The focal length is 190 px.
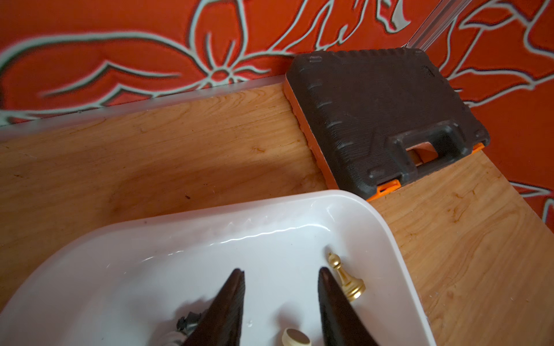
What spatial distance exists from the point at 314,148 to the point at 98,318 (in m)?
0.237

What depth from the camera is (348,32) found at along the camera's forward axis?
0.329 metres

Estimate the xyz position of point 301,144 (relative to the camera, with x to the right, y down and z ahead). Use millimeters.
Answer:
(29, -29, 259)

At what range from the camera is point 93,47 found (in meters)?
0.181

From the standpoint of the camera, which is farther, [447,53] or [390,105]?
[447,53]

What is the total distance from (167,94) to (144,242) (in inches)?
7.46

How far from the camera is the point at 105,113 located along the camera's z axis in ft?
0.732

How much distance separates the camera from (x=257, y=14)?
23.2 centimetres

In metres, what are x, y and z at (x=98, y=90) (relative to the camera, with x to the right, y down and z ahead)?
(-0.199, -0.079, 0.212)

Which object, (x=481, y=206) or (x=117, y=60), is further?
(x=481, y=206)

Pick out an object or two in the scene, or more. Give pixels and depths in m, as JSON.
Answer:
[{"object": "white box", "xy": [212, 235], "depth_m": 0.171}]

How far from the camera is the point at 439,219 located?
0.882ft

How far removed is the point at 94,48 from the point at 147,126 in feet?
0.249

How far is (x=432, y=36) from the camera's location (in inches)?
16.68

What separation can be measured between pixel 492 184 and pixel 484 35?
268mm

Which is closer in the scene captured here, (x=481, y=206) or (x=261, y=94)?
(x=261, y=94)

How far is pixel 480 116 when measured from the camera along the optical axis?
411 millimetres

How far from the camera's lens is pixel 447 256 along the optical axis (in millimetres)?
248
